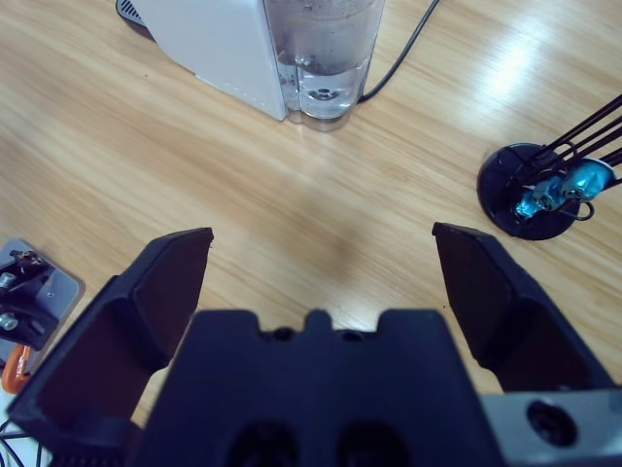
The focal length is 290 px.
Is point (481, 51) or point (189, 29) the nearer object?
point (189, 29)

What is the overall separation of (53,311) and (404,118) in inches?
17.45

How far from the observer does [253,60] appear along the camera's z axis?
0.259 metres

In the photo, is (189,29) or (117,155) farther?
(117,155)

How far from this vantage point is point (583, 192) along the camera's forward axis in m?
0.223

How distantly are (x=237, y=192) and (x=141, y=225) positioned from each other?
0.113m

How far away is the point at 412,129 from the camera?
1.110 ft

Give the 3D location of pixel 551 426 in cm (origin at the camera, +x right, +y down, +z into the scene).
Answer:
(3.9, 3.0, 4.7)

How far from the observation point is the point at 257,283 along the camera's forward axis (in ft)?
1.018

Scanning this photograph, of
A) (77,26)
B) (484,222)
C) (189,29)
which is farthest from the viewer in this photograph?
(77,26)

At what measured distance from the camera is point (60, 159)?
338 millimetres

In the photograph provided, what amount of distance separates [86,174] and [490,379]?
19.21 inches

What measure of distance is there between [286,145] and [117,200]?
0.668 ft

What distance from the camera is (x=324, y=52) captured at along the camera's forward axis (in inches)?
8.88

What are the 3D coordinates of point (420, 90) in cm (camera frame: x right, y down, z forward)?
(12.2, -18.7, 34.6)

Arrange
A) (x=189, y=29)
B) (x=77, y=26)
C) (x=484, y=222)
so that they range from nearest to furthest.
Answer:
(x=189, y=29)
(x=484, y=222)
(x=77, y=26)

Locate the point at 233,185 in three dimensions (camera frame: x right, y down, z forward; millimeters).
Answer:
(-97, -70, 330)

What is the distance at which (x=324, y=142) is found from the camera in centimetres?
33.7

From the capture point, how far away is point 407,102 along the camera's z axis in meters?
0.344

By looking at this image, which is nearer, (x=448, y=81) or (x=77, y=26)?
(x=448, y=81)

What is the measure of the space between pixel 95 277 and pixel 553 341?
15.26 inches

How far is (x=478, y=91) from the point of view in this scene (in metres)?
0.345

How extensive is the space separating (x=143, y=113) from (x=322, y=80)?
23.3cm
